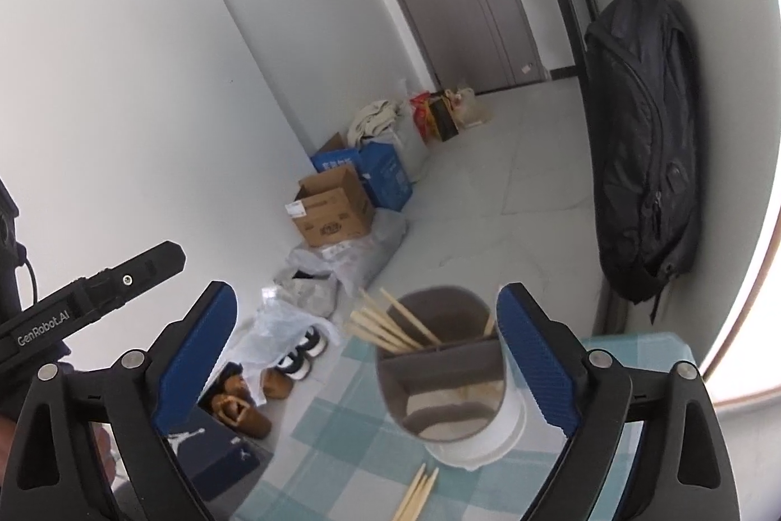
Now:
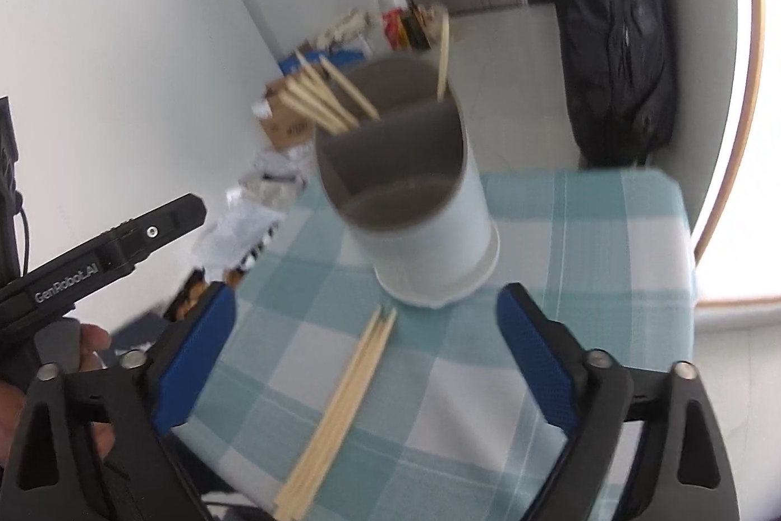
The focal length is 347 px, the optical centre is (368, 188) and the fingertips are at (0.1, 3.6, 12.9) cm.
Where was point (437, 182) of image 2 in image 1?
[482, 403]
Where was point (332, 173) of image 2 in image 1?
[390, 380]
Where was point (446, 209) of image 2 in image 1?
[486, 412]
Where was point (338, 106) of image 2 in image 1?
[396, 329]
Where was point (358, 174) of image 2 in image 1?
[413, 382]
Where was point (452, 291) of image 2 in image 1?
[484, 458]
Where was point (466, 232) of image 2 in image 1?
[499, 415]
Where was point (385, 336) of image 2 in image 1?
[429, 486]
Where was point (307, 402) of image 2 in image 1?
out of view
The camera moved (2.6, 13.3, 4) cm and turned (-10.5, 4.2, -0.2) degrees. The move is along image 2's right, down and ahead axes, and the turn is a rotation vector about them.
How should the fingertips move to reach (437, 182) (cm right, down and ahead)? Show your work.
In image 1: (482, 403)
Lens distortion: too large to triangulate
Depth ≈ 21.8 cm
Right of the camera = (x - centre x) × depth / focal length = (437 - 368) × 21.8 / 347 = 4.3 cm
Down from the camera = (y - centre y) × depth / focal length = (182 - 188) × 21.8 / 347 = -0.4 cm
Offset = (right, down, depth) - fingertips = (4.3, -0.4, 21.8) - (0.1, 3.6, 12.9) = (4.2, -4.0, 8.9) cm
Would closing now pinch that exact spot? no
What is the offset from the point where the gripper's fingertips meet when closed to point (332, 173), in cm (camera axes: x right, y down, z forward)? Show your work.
In image 1: (390, 380)
Lens distortion: too large to triangulate
Depth ≈ 26.1 cm
Right of the camera = (x - centre x) × depth / focal length = (332 - 368) × 26.1 / 347 = -2.7 cm
Down from the camera = (y - centre y) × depth / focal length = (173 - 188) × 26.1 / 347 = -1.1 cm
Offset = (right, down, depth) - fingertips = (-2.7, -1.1, 26.1) - (0.1, 3.6, 12.9) = (-2.8, -4.7, 13.2) cm
Would closing now pinch that exact spot? no
